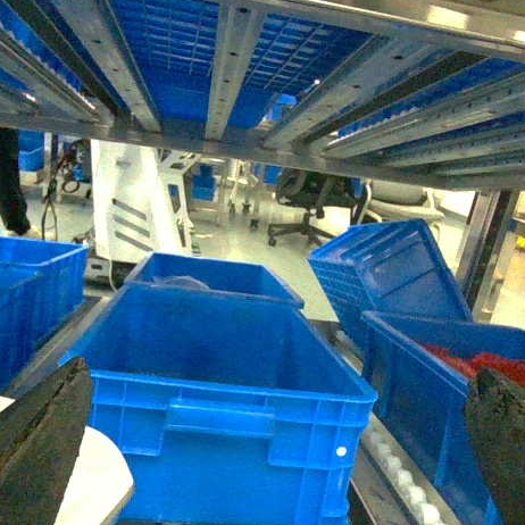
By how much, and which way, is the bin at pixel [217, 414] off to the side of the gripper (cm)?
left by 3.0

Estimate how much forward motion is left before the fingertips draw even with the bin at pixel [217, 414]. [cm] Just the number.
22.9

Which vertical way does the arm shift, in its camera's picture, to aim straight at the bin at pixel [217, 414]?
down

